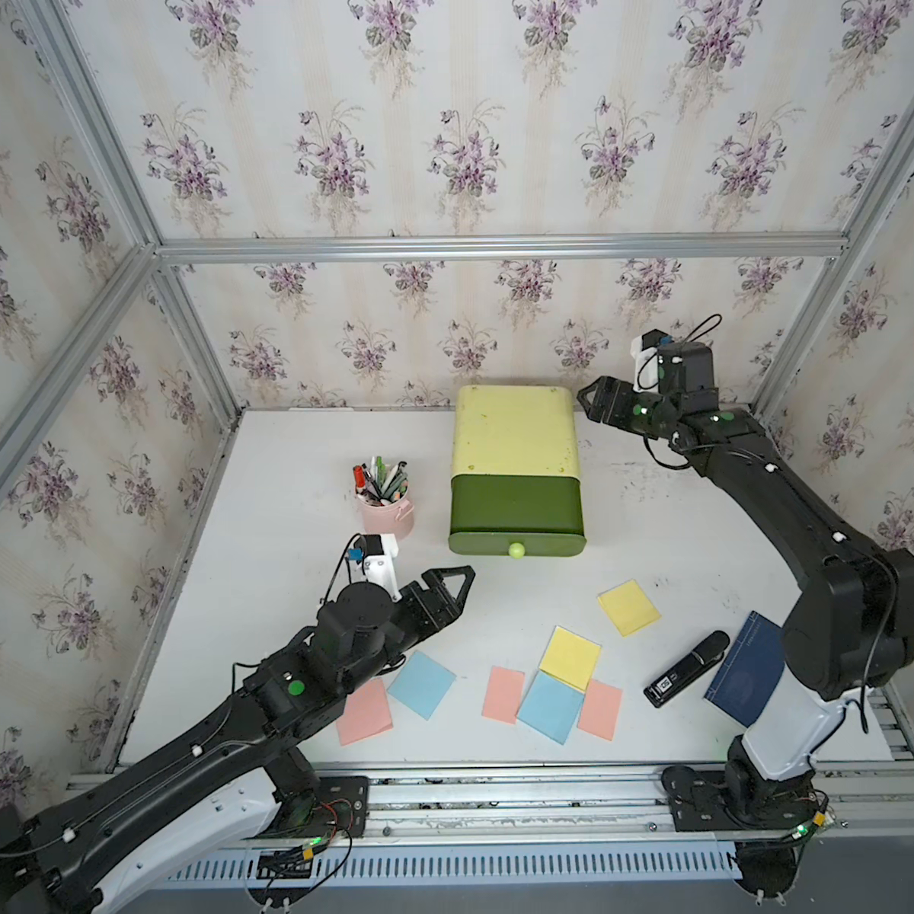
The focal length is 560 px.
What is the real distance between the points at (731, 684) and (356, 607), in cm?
61.6
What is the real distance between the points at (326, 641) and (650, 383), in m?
0.943
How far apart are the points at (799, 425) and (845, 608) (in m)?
0.822
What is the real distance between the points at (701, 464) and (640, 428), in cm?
14.3
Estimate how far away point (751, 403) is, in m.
1.277
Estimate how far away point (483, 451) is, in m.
0.875
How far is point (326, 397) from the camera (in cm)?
124.4
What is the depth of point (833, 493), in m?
1.061
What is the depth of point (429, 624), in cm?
64.4
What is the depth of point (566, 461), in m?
0.850
